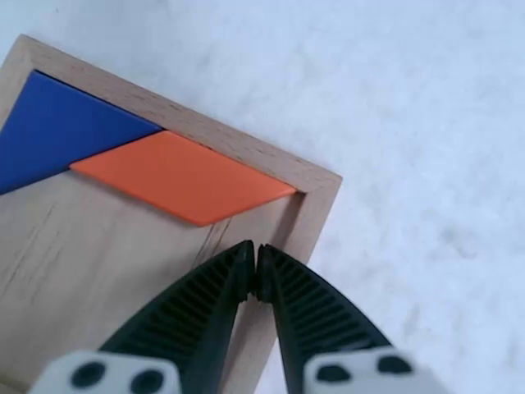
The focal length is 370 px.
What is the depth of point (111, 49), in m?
0.133
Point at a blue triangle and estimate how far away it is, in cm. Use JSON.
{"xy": [57, 126], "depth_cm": 12.2}
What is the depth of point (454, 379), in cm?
13.0
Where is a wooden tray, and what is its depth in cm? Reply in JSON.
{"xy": [88, 252], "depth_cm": 12.6}
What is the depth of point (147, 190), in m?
0.122
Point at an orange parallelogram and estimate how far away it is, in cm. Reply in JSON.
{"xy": [190, 180], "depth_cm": 12.3}
